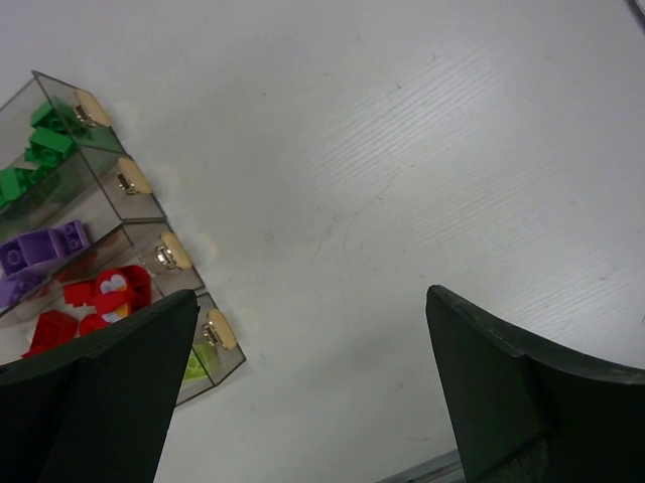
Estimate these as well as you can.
The surface at (568, 379) appears at a camera distance of 6 cm.
The camera depth at the surface at (13, 142) is 42 cm.
From the lens, the surface at (349, 90) is about 36 cm away.
As far as I can tell, the surface at (77, 316) is 43 cm from the camera.
The camera is separated from the surface at (429, 150) by 35 cm.
